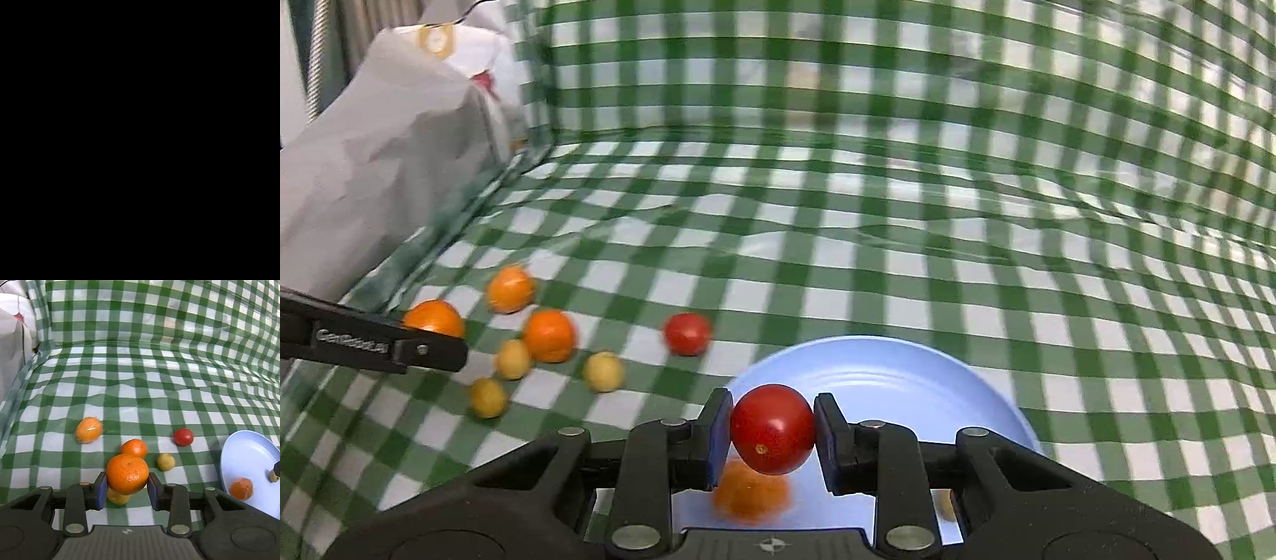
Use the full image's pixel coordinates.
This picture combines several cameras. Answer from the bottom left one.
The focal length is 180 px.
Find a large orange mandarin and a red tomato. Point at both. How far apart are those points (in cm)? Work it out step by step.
Large orange mandarin: pixel (127, 473), depth ≈ 13.6 cm
Red tomato: pixel (183, 436), depth ≈ 28.9 cm
Difference in the image plane ≈ 9.5 cm
Depth difference = 28.9 - 13.6 = 15.3 cm
Straight-line distance = sqrt(difference in the image plane^2 + depth difference^2) = sqrt(9.5^2 + 15.3^2) = 18.0 cm
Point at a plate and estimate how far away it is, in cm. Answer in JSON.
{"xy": [251, 450], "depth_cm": 30.0}
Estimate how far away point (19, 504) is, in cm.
7.0
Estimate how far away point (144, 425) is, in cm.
31.0
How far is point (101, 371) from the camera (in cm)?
37.9
